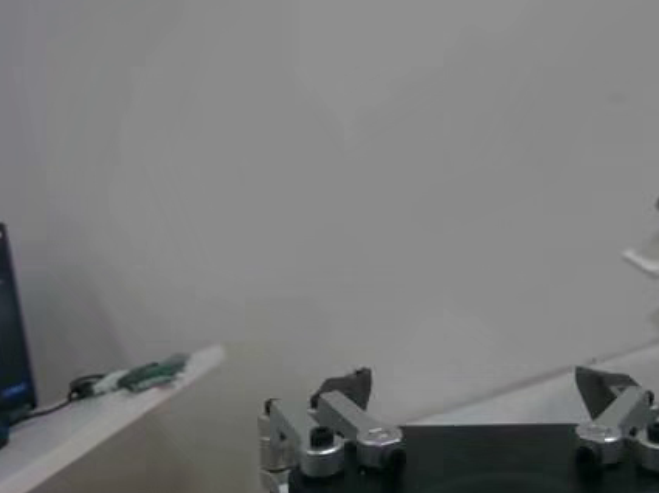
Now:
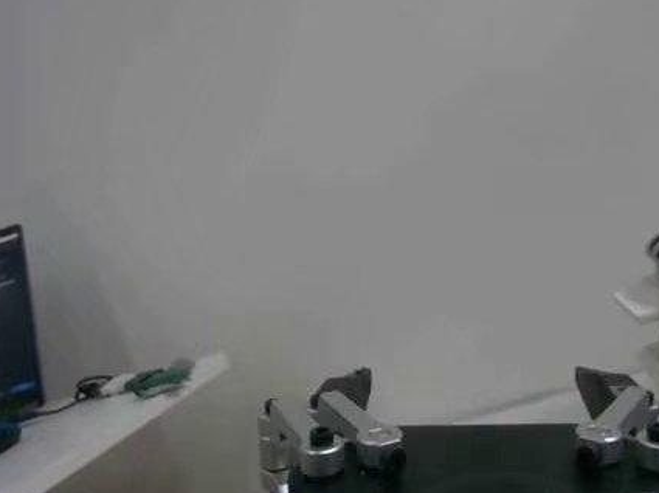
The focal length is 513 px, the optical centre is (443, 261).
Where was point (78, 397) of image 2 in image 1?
[71, 397]
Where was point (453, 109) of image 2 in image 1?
[445, 80]
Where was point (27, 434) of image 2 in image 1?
[15, 436]
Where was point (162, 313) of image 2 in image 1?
[156, 310]
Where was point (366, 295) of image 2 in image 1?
[365, 279]
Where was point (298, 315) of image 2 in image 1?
[296, 304]
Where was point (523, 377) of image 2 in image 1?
[531, 357]
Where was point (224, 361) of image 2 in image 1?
[221, 354]
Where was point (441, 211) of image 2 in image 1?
[437, 188]
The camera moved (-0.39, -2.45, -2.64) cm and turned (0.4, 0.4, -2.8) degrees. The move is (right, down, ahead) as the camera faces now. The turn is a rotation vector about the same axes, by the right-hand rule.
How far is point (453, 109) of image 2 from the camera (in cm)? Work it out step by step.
Match in image 1: (445, 80)
Lens distortion: small
Corrected for the turn = (445, 80) rotated by (-0.4, -0.4, 2.8) degrees = (450, 84)
Disparity in y = 84 - 109 = -25 px
Pixels from centre = 84 - 261 = -177 px
Depth = (focal length * move down - pixels from centre * move ahead) / disparity = (513 * (-2.45) - (-177) * (-2.64)) / (-25) = (-1256.85 - 467.28) / (-25) = -1724.13 / (-25) = 69.0 cm
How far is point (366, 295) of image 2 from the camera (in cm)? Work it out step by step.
Match in image 1: (365, 279)
Lens distortion: small
Corrected for the turn = (365, 279) rotated by (-0.4, -0.4, 2.8) degrees = (360, 279)
Disparity in y = 279 - 295 = -16 px
Pixels from centre = 279 - 261 = 18 px
Depth = (focal length * move down - pixels from centre * move ahead) / disparity = (513 * (-2.45) - 18 * (-2.64)) / (-16) = (-1256.85 - (-47.52)) / (-16) = -1209.33 / (-16) = 75.6 cm
